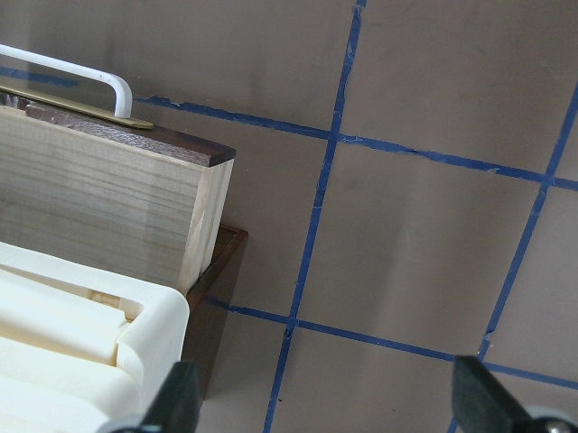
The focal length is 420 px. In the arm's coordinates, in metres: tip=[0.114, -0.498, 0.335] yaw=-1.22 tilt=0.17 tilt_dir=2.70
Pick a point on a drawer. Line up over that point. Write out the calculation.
Drawer: at (108, 208)
Going straight down, the gripper lands at: (336, 205)
Gap right in the image ≈ -0.206 m
Gap up in the image ≈ 0.019 m
Image right, in the arm's axes = (cos(yaw), sin(yaw)) = (cos(-1.22), sin(-1.22)) = (0.344, -0.939)
Image up, in the arm's axes = (-sin(yaw), cos(yaw)) = (0.939, 0.344)
Move = gap right × image right + gap up × image up = -0.206 × (0.344, -0.939) + 0.019 × (0.939, 0.344) = (-0.053, 0.200) m
New position = tip + move = (0.114, -0.498) + (-0.053, 0.200) = (0.061, -0.298) m
Length of the move = √((-0.053)² + 0.200²) = 0.207 m
Lined up to begin with (within 0.02 m)? 0.207 ≥ 0.02, so no
